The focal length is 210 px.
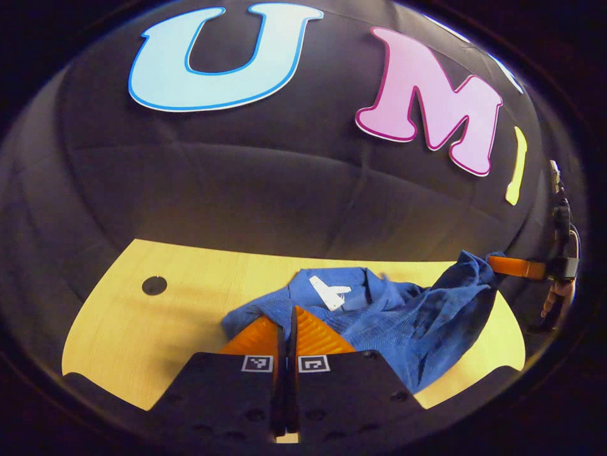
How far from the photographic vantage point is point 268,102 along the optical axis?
9.54 inches

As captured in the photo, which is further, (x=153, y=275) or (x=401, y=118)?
(x=153, y=275)

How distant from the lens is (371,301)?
13.96 inches

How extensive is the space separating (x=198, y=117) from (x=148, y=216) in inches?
10.49

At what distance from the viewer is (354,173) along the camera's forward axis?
0.333 metres

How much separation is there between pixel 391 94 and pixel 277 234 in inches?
14.62

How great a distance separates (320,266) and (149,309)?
0.368m

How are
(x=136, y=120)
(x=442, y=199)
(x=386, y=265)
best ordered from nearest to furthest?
(x=136, y=120)
(x=442, y=199)
(x=386, y=265)

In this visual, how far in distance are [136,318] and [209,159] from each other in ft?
1.112

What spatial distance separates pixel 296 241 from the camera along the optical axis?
1.387 ft

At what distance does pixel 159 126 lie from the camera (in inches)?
9.08

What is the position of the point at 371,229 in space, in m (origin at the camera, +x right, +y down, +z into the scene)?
(0.147, 0.003, 0.419)

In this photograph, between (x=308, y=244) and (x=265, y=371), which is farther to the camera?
(x=308, y=244)

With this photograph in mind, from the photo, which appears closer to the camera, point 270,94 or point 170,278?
point 270,94

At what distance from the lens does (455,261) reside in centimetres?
55.0

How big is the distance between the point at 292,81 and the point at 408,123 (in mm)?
208

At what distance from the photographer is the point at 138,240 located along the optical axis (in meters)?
0.393

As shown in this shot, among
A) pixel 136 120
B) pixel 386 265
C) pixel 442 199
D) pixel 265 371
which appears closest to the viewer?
pixel 265 371

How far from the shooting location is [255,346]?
0.286 ft

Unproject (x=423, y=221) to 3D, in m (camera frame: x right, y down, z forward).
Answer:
(0.283, -0.017, 0.414)

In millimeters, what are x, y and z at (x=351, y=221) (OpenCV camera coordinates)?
(98, -14, 401)

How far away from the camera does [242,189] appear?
332 mm

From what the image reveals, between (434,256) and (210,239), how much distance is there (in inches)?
23.64
